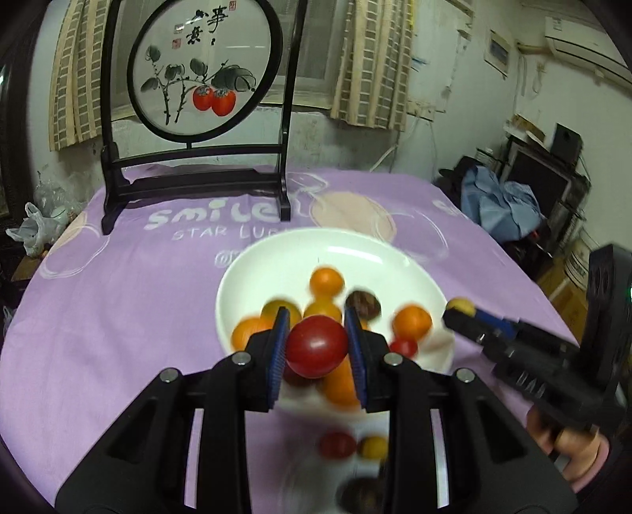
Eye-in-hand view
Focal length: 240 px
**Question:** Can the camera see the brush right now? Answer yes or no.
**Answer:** no

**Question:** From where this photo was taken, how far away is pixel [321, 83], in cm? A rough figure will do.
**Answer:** 88 cm

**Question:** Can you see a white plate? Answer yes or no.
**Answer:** yes

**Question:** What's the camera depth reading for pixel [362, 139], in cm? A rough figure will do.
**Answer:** 105 cm

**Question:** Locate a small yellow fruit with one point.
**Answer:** [372, 448]

